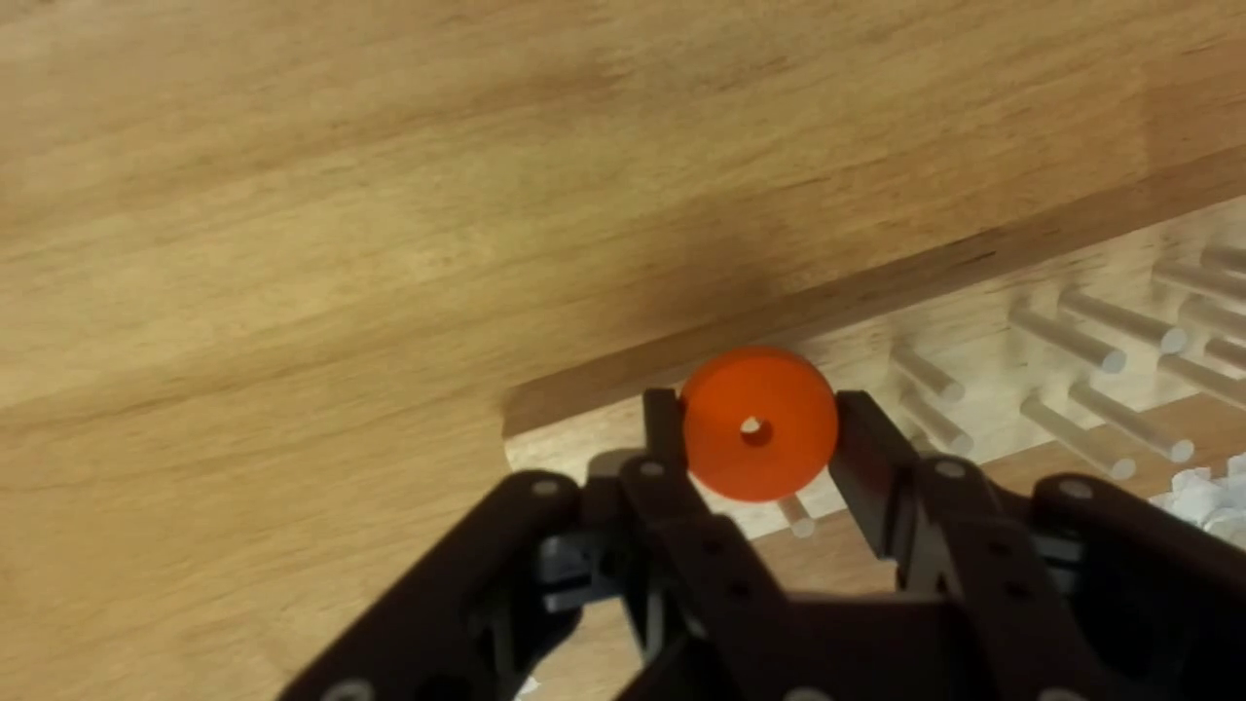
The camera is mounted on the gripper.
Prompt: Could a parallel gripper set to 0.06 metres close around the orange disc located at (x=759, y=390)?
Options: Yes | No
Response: Yes

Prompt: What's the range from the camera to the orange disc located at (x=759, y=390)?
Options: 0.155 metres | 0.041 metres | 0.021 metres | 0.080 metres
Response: 0.155 metres

